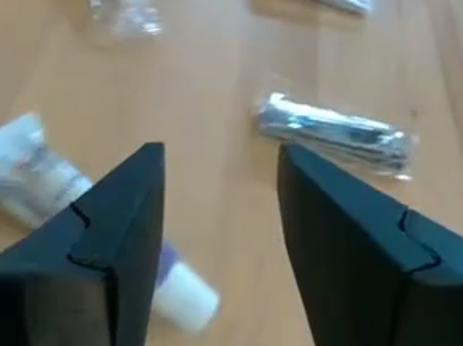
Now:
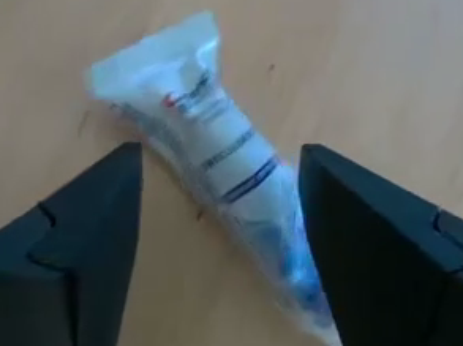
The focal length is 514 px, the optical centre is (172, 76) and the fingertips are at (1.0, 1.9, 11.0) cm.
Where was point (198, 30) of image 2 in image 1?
[28, 125]
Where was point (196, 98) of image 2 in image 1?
[37, 159]
